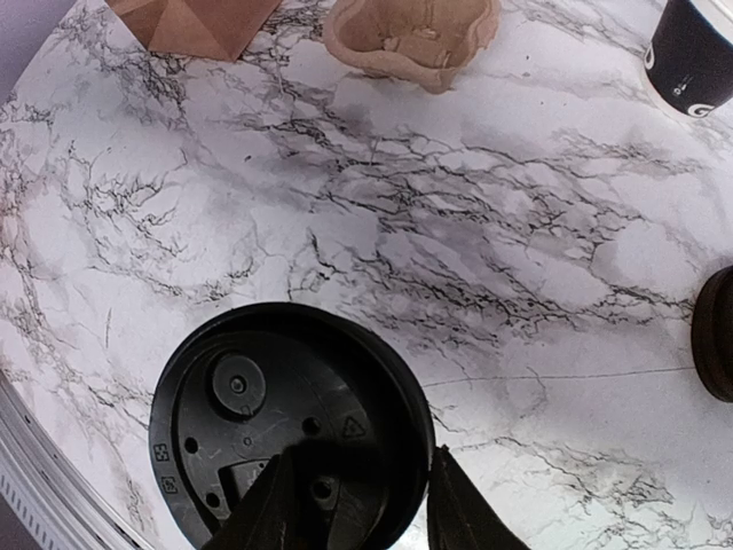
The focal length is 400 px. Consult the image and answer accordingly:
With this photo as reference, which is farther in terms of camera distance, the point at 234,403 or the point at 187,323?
the point at 187,323

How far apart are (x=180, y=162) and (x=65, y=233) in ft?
0.425

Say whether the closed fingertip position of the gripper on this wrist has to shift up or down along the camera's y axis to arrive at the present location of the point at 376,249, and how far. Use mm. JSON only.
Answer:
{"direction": "up", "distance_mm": 65}

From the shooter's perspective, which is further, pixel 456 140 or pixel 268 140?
pixel 268 140

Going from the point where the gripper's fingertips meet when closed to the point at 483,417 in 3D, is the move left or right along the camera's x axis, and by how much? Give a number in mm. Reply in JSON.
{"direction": "right", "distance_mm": 68}

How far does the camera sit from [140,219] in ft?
0.855

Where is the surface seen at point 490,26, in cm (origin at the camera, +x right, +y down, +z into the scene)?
(7.8, -14.3, 19.3)

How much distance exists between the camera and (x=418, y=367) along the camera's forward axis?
8.24 inches

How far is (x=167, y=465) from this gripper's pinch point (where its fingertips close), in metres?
0.057

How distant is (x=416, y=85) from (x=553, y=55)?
108 millimetres

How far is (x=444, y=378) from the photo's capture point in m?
0.206

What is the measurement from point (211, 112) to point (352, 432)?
10.33 inches

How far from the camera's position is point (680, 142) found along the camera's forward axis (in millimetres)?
205

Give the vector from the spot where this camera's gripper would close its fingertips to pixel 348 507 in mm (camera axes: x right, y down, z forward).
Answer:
(-3, 6, -7)

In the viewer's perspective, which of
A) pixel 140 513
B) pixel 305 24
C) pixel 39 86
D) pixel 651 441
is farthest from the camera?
pixel 39 86

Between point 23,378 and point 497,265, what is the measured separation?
0.394m

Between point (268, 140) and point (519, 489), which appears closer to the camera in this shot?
point (519, 489)

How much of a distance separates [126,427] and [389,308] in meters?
0.201

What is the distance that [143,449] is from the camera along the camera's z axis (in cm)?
22.6

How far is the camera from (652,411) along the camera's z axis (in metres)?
0.179

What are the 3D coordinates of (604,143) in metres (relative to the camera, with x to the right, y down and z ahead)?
(0.161, -0.084, 0.215)

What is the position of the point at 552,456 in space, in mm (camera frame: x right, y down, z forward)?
(109, 103, 186)

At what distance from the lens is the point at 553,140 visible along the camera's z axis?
22.1 centimetres

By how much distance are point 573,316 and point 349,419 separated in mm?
165

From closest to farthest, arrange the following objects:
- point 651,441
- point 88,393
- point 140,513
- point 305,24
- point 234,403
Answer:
point 234,403 < point 651,441 < point 140,513 < point 88,393 < point 305,24

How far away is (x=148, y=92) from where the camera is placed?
288mm

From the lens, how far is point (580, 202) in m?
0.211
